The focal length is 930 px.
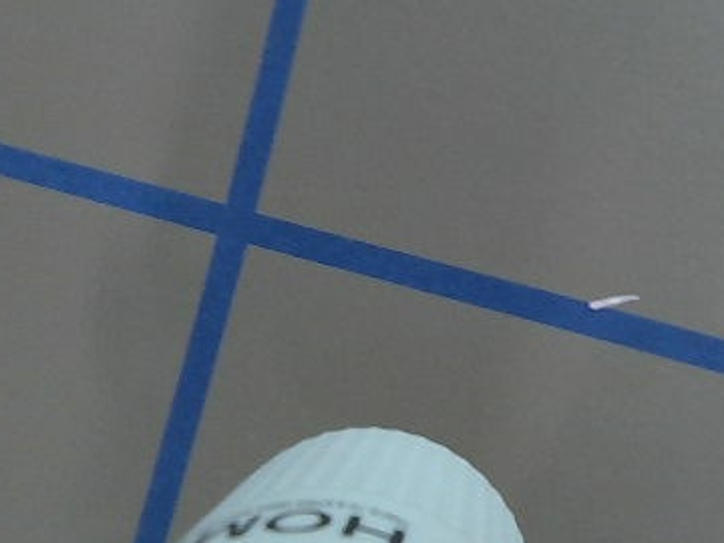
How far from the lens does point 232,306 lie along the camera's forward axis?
0.976ft

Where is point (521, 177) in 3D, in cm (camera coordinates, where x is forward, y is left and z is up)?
(28.2, -4.9, 2.9)

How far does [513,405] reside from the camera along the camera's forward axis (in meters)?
0.282

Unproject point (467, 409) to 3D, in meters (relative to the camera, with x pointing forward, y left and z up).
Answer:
(0.284, -0.032, -0.042)

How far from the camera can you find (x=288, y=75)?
0.968 feet

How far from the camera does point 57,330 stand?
1.009ft

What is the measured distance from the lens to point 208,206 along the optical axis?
0.299 metres

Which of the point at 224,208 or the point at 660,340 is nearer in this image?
the point at 660,340

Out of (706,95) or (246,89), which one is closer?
(706,95)

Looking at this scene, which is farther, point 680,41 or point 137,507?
point 137,507

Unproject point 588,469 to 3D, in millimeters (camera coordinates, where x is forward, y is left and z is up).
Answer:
(278, -69, -60)

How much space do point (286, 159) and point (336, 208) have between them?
0.022 meters

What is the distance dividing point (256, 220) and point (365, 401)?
66mm

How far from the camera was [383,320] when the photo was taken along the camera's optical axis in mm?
289

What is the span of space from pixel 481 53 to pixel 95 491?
7.21 inches

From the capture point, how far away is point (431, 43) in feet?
0.941

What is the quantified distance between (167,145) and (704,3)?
17.2cm

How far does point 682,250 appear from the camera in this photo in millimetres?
273

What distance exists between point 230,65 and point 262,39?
1.3 centimetres

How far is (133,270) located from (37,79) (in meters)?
0.069

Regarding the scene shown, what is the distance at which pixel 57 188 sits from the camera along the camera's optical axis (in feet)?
1.008
